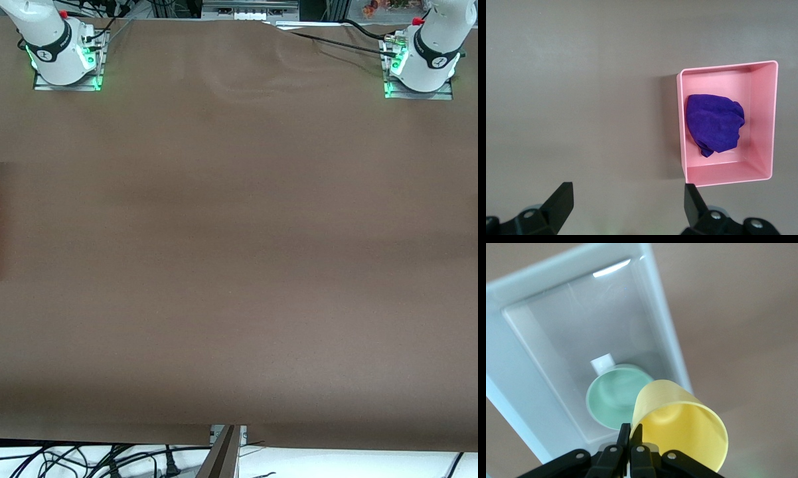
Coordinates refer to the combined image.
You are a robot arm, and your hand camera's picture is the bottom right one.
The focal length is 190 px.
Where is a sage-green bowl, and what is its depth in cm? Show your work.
Position in the image: (613, 395)
Edge pixels: (600, 424), (630, 364)
Span in the image = √((630 - 600)² + (424 - 364)²) = 67 px
True span ≈ 11.7 cm
Distance from the camera = focal length · true span / span in the image = 190 · 11.7 / 67 = 33.2 cm
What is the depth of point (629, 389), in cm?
35.6
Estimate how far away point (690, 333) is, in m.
0.325
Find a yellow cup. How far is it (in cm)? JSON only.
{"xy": [681, 432], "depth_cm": 21.9}
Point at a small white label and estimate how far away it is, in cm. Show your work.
Position in the image: (602, 362)
Edge pixels: (593, 368), (613, 359)
Span in the image = √((613 - 593)² + (368 - 359)²) = 22 px
True span ≈ 3.9 cm
Distance from the camera = focal length · true span / span in the image = 190 · 3.9 / 22 = 33.7 cm
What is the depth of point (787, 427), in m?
0.426
